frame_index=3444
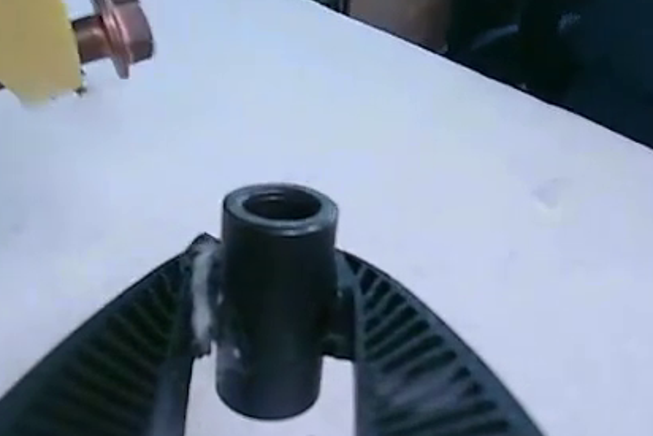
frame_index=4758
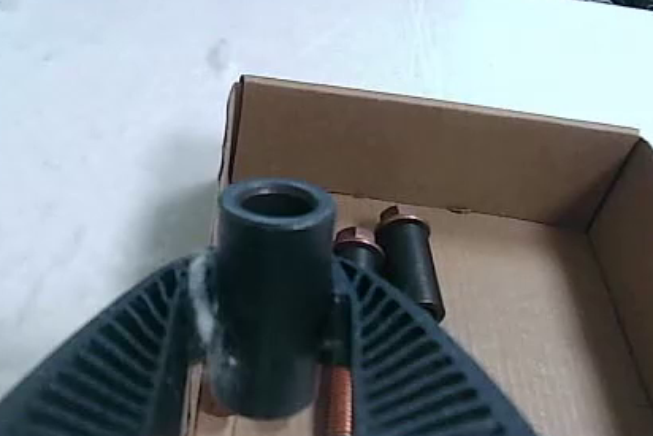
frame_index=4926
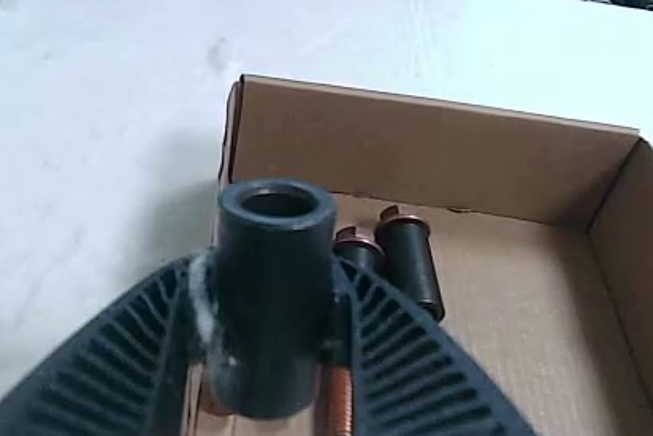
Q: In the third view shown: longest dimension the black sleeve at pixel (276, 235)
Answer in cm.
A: 4.1 cm.
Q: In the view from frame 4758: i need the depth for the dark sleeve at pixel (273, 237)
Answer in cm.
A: 11.2 cm.
